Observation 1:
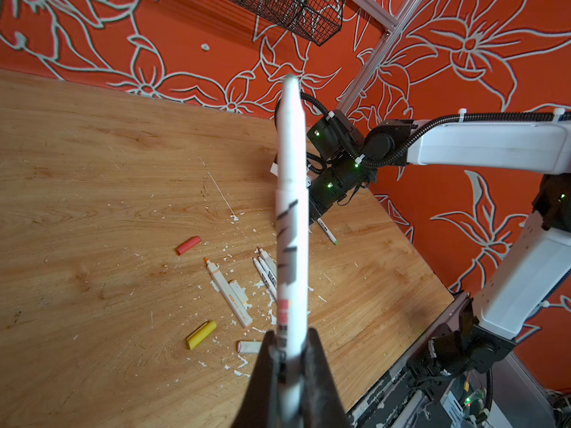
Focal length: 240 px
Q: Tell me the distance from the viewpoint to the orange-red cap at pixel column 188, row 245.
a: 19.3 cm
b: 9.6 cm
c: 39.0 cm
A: c: 39.0 cm
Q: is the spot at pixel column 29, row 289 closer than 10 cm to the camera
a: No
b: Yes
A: a: No
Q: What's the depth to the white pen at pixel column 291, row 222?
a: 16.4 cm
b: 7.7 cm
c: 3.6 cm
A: b: 7.7 cm
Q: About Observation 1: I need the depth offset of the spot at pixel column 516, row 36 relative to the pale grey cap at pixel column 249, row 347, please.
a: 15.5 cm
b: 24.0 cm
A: b: 24.0 cm
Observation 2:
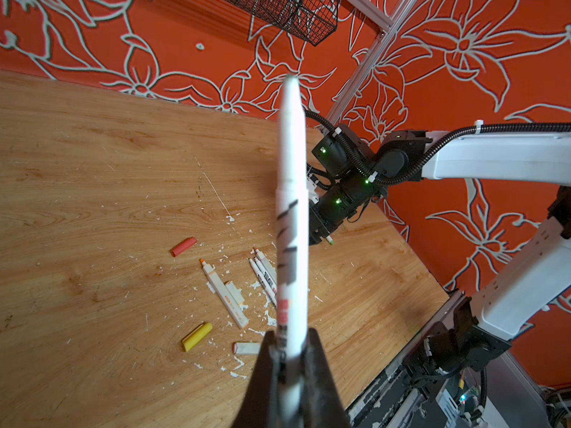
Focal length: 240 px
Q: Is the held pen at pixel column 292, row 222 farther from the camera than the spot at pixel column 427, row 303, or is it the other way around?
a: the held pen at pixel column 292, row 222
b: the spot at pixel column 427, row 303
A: b: the spot at pixel column 427, row 303
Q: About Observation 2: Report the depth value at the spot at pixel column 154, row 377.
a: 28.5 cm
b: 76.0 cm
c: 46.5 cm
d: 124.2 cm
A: a: 28.5 cm
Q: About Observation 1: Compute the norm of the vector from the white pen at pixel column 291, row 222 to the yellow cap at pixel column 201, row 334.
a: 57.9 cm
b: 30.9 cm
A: b: 30.9 cm
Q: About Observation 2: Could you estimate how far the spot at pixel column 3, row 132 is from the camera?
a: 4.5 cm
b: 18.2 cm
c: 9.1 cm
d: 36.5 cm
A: d: 36.5 cm
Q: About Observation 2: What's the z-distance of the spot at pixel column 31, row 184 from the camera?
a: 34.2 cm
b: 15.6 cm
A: a: 34.2 cm
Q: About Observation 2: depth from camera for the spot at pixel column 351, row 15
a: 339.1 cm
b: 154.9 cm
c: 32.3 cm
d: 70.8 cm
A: d: 70.8 cm
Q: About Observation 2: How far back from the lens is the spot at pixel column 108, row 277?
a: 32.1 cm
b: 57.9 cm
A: a: 32.1 cm
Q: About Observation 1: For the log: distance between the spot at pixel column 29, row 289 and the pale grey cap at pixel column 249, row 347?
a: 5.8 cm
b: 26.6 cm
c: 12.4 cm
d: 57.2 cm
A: b: 26.6 cm
